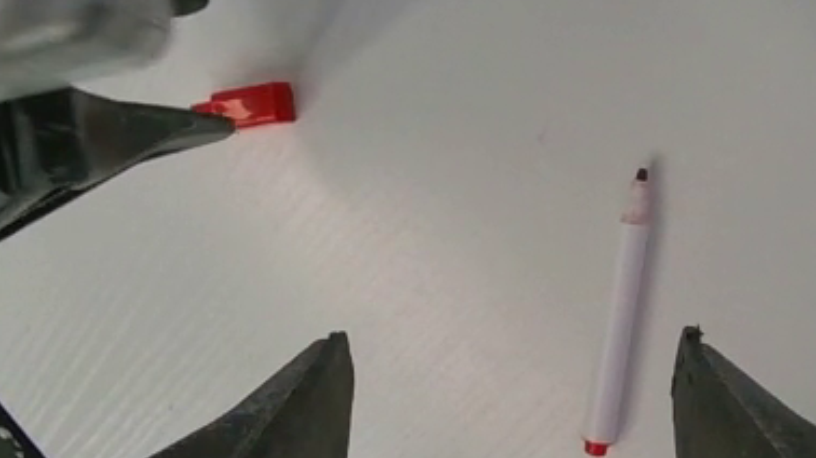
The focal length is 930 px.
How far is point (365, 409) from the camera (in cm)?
30.9
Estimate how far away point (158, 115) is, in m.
0.237
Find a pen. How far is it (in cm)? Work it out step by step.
Location: (620, 318)
Edge pixels: (601, 457), (651, 161)
Apparent size = sqrt((651 - 601)^2 + (457 - 161)^2) = 300 px
Physical size ≈ 8.9 cm
Distance = focal length * physical size / apparent size = 930 * 8.9 / 300 = 27.6 cm
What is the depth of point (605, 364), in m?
0.277
